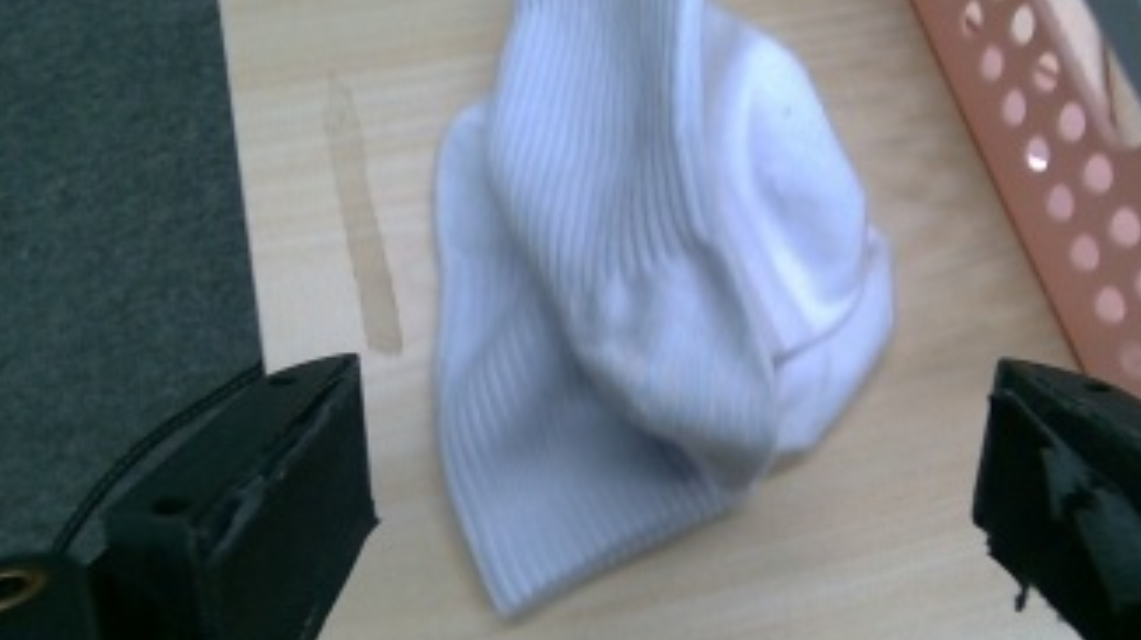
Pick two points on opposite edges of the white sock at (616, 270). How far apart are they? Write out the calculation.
Actual span ≈ 13.2 cm
Edges: (508, 44), (729, 504)
Span in pixels = √((729 − 508)² + (504 − 44)²) = 510 px
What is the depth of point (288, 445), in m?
0.077
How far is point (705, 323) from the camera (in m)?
0.157
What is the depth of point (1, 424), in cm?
81.4
